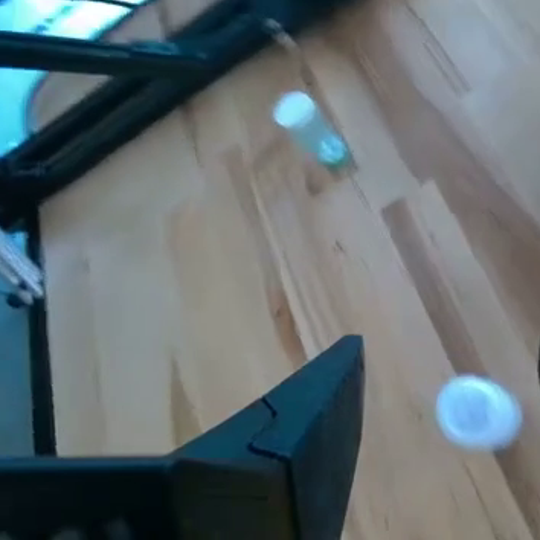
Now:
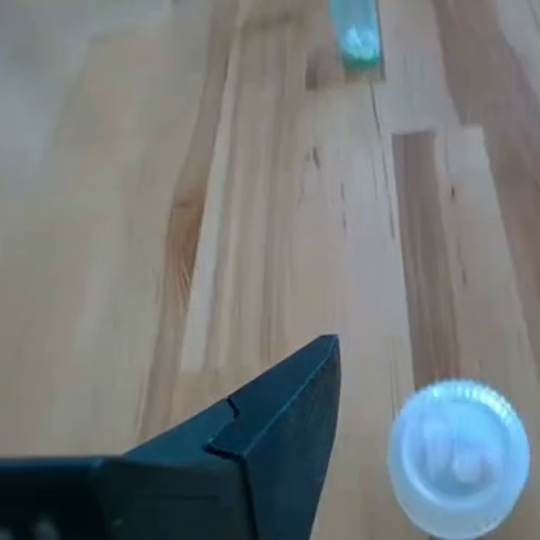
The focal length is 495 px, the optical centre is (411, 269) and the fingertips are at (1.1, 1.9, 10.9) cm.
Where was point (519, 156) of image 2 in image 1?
[464, 192]
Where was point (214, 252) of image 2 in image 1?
[313, 342]
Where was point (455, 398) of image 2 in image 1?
[465, 392]
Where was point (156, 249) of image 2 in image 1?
[278, 349]
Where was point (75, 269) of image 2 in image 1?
[240, 376]
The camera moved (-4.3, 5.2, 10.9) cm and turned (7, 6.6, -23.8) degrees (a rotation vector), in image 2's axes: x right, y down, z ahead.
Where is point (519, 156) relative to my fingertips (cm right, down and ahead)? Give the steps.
In image 1: (464, 192)
Lens distortion: small
With the camera's turn undone = (464, 192) rotated by (-7, -6.6, 23.8) degrees = (422, 268)
Shift in y = 268 - 156 = 112 px
Pixels from centre = 268 - 269 = -1 px
Depth = (focal length * move down - pixels from centre * move ahead) / shift = (495 * 5.2 - (-1) * 10.9) / 112 = (2574 - (-10.9)) / 112 = 2584.9 / 112 = 23.1 cm
Right of the camera = (x - centre x) * depth / focal length = (519 - 411) * 23.1 / 495 = 5.0 cm
Down from the camera = (y - centre y) * depth / focal length = (156 - 269) * 23.1 / 495 = -5.3 cm
From the fingertips = (right, down, depth) - fingertips = (5.0, -5.3, 23.1) - (1.1, 1.9, 10.9) = (3.9, -7.2, 12.2) cm
Between the fingers? no
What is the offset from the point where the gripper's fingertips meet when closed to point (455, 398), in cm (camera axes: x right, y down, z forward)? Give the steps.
In image 1: (465, 392)
Lens distortion: small
With the camera's turn undone = (465, 392) rotated by (-7, -6.6, 23.8) degrees = (341, 457)
Shift in x = 341 - 455 = -114 px
Pixels from centre = 341 - 411 = -70 px
Depth = (focal length * move right - pixels from centre * move ahead) / shift = (495 * (-4.3) - (-70) * 10.9) / (-114) = (-2128.5 - (-763)) / (-114) = -1365.5 / (-114) = 12.0 cm
Right of the camera = (x - centre x) * depth / focal length = (455 - 411) * 12.0 / 495 = 1.1 cm
Down from the camera = (y - centre y) * depth / focal length = (398 - 269) * 12.0 / 495 = 3.1 cm
From the fingertips = (right, down, depth) - fingertips = (1.1, 3.1, 12.0) - (1.1, 1.9, 10.9) = (0.0, 1.2, 1.1) cm
Between the fingers? maybe
